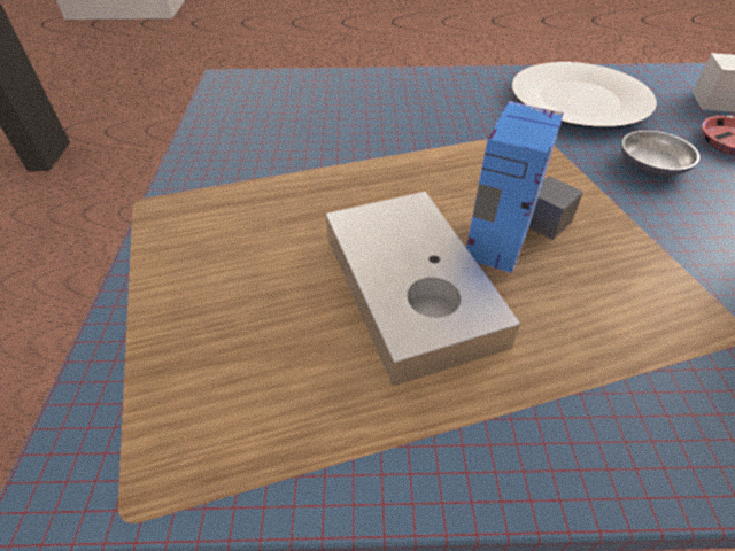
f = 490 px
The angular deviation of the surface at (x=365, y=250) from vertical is 90 deg.
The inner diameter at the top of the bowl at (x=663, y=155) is 8 cm.
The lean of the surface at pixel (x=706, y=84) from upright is 0 deg.
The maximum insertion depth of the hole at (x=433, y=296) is 2 cm.
